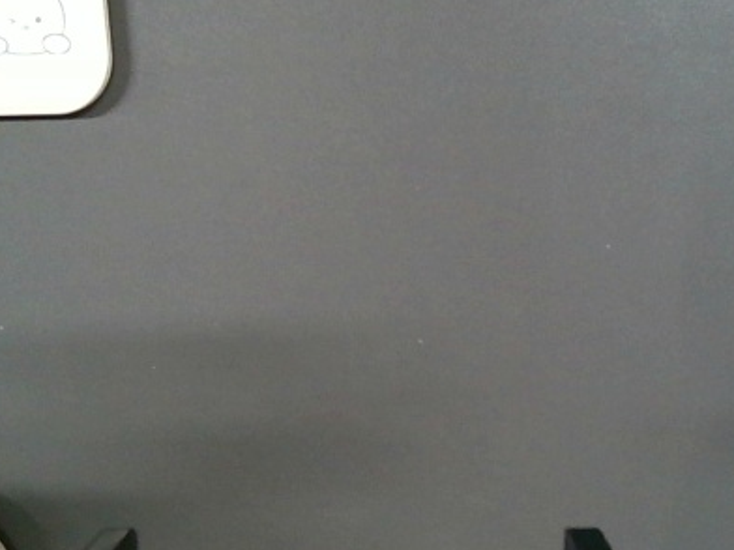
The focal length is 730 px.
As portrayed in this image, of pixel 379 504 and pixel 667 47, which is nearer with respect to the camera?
pixel 667 47

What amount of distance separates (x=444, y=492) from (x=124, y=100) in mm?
319

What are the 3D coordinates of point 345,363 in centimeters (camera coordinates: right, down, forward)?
(-1.4, 5.7, 46.0)

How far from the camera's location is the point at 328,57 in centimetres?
42.5

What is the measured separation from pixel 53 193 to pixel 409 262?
230 mm

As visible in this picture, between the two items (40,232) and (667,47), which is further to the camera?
(40,232)

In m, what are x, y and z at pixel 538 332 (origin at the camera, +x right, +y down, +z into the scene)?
(0.104, 0.035, 0.438)

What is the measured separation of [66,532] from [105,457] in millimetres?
70

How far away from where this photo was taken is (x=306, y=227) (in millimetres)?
446

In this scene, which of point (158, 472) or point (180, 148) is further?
point (158, 472)

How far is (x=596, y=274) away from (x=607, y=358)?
2.09 inches

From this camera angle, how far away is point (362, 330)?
0.45m

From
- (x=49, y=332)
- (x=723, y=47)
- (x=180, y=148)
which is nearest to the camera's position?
(x=723, y=47)

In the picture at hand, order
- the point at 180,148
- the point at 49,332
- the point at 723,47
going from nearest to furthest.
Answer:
1. the point at 723,47
2. the point at 180,148
3. the point at 49,332

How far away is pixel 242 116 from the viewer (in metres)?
0.44

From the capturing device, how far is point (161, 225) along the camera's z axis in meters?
0.46

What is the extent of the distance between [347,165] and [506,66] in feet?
0.35

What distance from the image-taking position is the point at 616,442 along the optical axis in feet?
1.46

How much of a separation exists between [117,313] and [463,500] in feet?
0.84

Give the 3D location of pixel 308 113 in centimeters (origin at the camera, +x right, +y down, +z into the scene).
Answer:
(-3.5, -9.5, 43.3)

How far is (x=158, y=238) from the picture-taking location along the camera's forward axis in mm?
461

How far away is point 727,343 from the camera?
0.42 metres

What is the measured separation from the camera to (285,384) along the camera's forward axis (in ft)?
1.53
